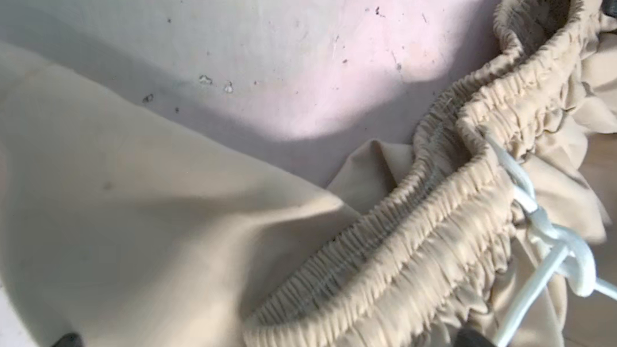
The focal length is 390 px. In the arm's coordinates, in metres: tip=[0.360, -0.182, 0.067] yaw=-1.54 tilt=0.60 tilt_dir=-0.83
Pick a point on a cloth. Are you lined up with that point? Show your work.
Cloth: at (268, 305)
Spot straight below the gripper: (222, 291)
Gap right in the image ~ 0.015 m
Gap up in the image ~ -0.006 m
Image right, in the arm's axes = (cos(yaw), sin(yaw)) = (cos(-1.54), sin(-1.54)) = (0.031, -1.000)
Image up, in the arm's axes = (-sin(yaw), cos(yaw)) = (1.000, 0.031)
Move = gap right * image right + gap up * image up = 0.015 * (0.031, -1.000) + (-0.006) * (1.000, 0.031) = (-0.006, -0.015) m
Target = tip + move = (0.360, -0.182) + (-0.006, -0.015) = (0.354, -0.197) m
Length of the move = sqrt((-0.006)**2 + (-0.015)**2) = 0.016 m
Lined up (within 0.02 m)? 0.016 < 0.02, so yes
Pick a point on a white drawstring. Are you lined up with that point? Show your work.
White drawstring: at (559, 262)
Spot straight below the gripper: (222, 291)
Gap right in the image ~ 0.135 m
Gap up in the image ~ -0.008 m (measured parallel to the ground, though from here the point appears above the landing spot)
Image right, in the arm's axes = (cos(yaw), sin(yaw)) = (cos(-1.54), sin(-1.54)) = (0.031, -1.000)
Image up, in the arm's axes = (-sin(yaw), cos(yaw)) = (1.000, 0.031)
Move = gap right * image right + gap up * image up = 0.135 * (0.031, -1.000) + (-0.008) * (1.000, 0.031) = (-0.004, -0.135) m
Target = tip + move = (0.360, -0.182) + (-0.004, -0.135) = (0.356, -0.317) m
Length of the move = sqrt((-0.004)**2 + (-0.135)**2) = 0.135 m
Lined up (within 0.02 m)? 0.135 >= 0.02, so no
